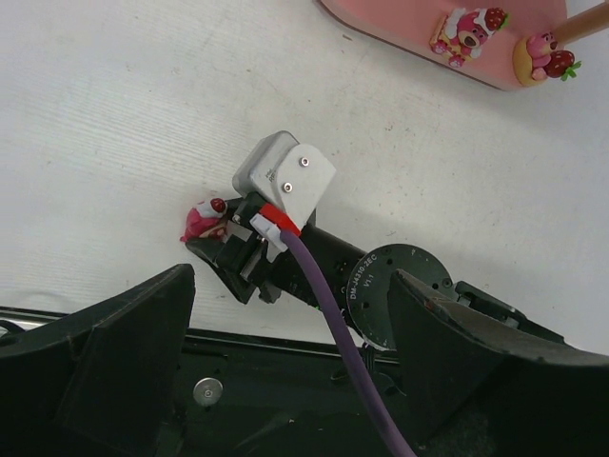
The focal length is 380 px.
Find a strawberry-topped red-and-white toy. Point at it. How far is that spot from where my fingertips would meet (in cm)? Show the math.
Where the fingertips would meet: pixel (289, 276), depth ≈ 14.9 cm
Strawberry-topped red-and-white toy: pixel (206, 223), depth ≈ 32.0 cm
Ahead = object depth - fingertip depth = 32.0 - 14.9 = 17.1 cm
Right of the fingertips ≈ -7.8 cm
Down from the fingertips ≈ -2.5 cm
Straight-line distance = sqrt(ahead^2 + right^2 + down^2) = sqrt(17.1^2 + (-7.8)^2 + (-2.5)^2) = 19.0 cm
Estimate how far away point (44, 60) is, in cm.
31.4
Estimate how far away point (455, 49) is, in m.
0.414
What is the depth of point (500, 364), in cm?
6.4
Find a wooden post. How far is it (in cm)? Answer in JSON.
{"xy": [591, 21], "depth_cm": 42.9}
